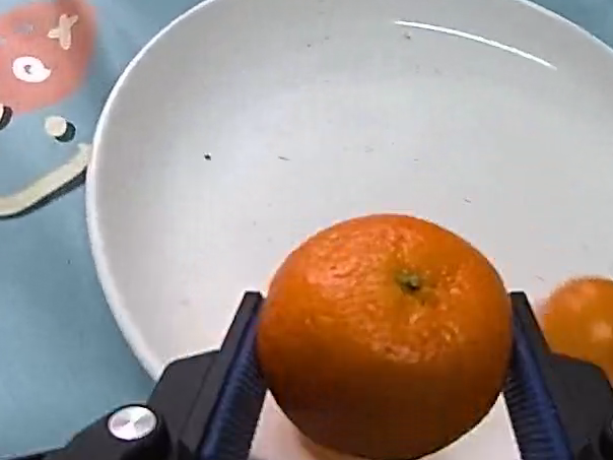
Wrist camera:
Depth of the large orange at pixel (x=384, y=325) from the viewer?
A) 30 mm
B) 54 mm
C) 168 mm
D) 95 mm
D) 95 mm
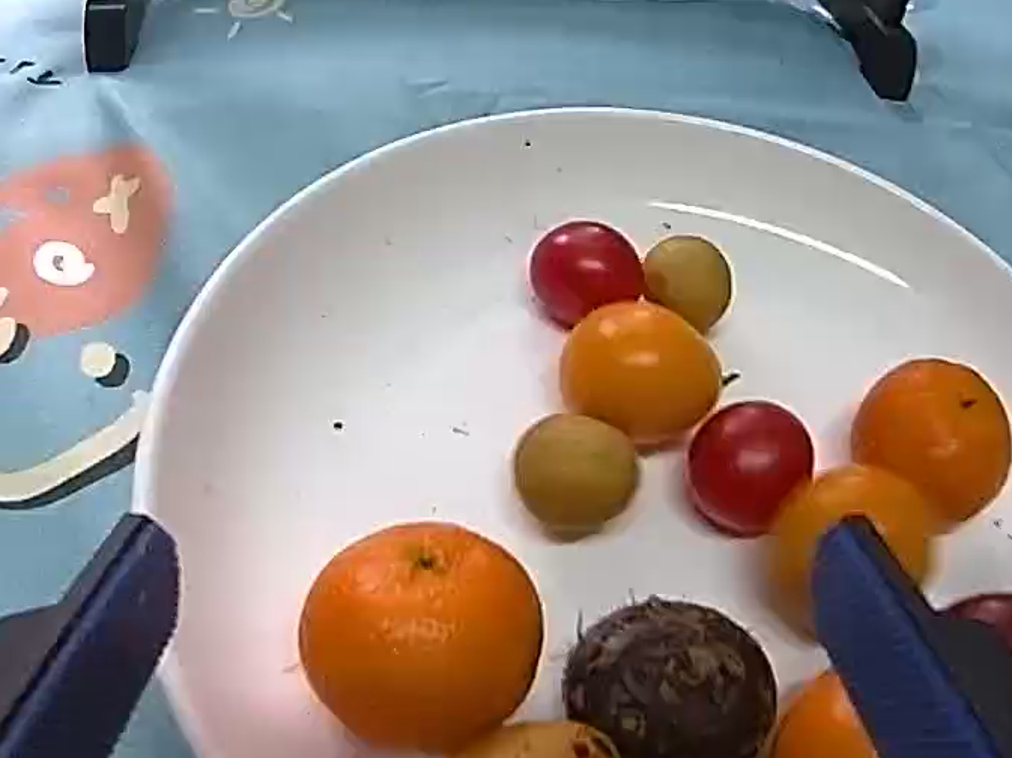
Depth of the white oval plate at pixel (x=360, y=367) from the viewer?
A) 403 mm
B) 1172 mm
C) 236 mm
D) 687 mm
C) 236 mm
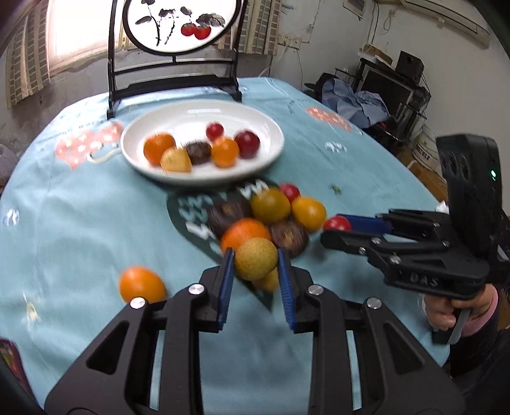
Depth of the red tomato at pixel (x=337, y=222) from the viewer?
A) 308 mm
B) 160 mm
B) 160 mm
